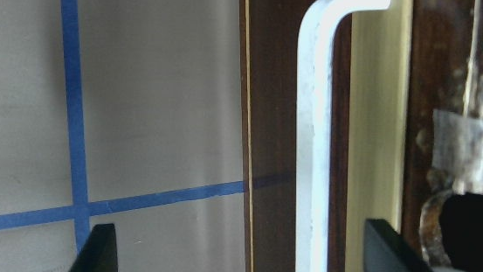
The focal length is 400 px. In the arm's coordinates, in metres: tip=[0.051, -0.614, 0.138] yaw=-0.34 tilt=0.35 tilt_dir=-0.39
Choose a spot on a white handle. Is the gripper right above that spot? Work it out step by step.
White handle: pixel (324, 15)
Where the gripper would land: (156, 142)
Offset right in the image ≈ 0.026 m
Offset up in the image ≈ 0.082 m
Image right, in the arm's axes = (cos(yaw), sin(yaw)) = (cos(-0.34), sin(-0.34)) = (0.943, -0.333)
Image up, in the arm's axes = (-sin(yaw), cos(yaw)) = (0.333, 0.943)
Move = offset right × image right + offset up × image up = 0.026 × (0.943, -0.333) + 0.082 × (0.333, 0.943) = (0.052, 0.069) m
Target = tip + move = (0.051, -0.614) + (0.052, 0.069) = (0.103, -0.545) m
Distance to move = √(0.052² + 0.069²) = 0.086 m
Lined up (within 0.02 m)? 0.086 ≥ 0.02, so no
